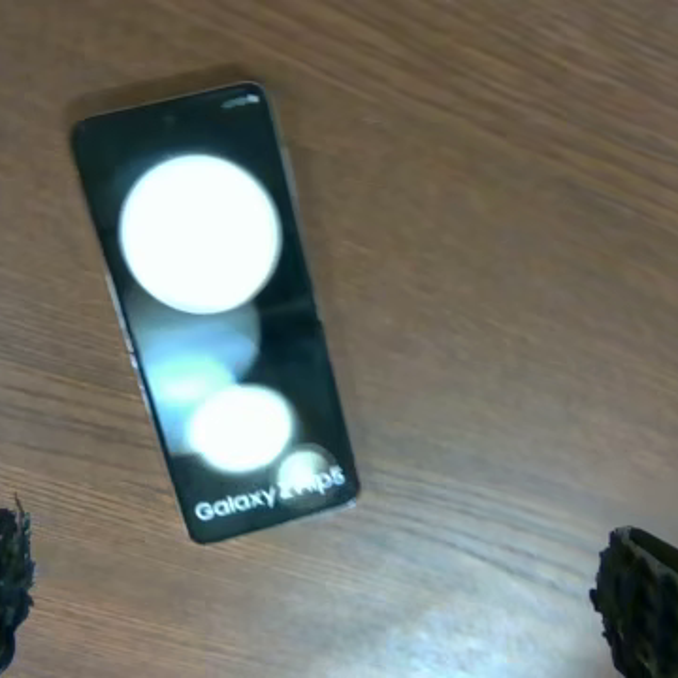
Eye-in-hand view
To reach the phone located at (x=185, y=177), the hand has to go left.
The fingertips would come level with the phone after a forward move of 0.148 m.
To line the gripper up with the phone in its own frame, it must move 0.029 m up.
